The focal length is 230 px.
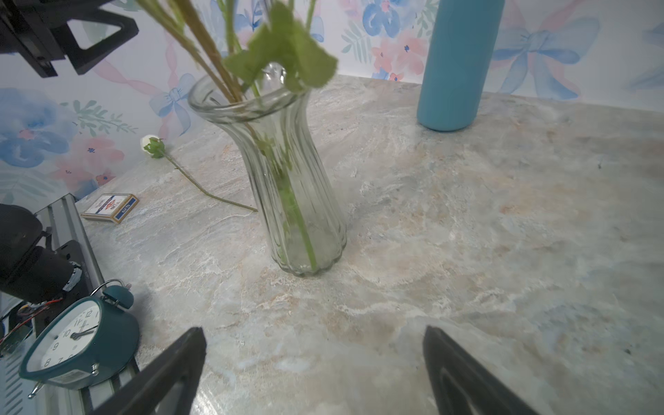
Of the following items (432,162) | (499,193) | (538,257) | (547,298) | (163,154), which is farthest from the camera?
(163,154)

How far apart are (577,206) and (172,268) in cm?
54.8

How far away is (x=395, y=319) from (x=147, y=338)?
0.30 meters

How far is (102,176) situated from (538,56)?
0.99 m

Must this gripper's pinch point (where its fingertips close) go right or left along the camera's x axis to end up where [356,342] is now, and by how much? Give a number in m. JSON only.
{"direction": "right", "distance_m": 0.044}

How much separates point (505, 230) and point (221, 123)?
0.33m

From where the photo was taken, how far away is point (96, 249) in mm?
416

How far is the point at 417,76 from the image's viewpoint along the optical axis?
22.84 inches

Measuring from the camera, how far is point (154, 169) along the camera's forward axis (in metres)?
0.56

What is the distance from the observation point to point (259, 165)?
0.20m

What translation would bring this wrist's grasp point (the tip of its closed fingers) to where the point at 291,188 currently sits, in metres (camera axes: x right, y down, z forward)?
(-0.019, -0.066, 0.114)

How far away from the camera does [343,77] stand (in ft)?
2.21

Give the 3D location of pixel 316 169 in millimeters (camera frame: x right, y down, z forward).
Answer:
(2, -33, 222)

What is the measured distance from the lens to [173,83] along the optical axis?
2.098ft

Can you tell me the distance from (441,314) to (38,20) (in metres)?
0.43

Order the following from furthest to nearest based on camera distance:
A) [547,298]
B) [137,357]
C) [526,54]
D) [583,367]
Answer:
[526,54] > [137,357] > [547,298] > [583,367]

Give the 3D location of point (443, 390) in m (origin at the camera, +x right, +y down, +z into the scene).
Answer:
(0.042, 0.056, 0.075)

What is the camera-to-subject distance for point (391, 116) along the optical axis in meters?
0.49

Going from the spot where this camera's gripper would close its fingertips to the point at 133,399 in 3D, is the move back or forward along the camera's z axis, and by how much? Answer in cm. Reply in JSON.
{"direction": "back", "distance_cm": 2.7}

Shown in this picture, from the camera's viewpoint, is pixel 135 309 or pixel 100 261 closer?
pixel 135 309

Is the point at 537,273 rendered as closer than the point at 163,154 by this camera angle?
Yes

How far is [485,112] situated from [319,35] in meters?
0.51

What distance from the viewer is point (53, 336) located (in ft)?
0.88

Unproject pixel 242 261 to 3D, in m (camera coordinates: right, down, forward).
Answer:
(-0.102, 0.073, 0.334)

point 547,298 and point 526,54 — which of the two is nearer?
point 547,298

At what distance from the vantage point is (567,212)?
0.28m

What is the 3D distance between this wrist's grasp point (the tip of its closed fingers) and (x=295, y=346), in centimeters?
18.0
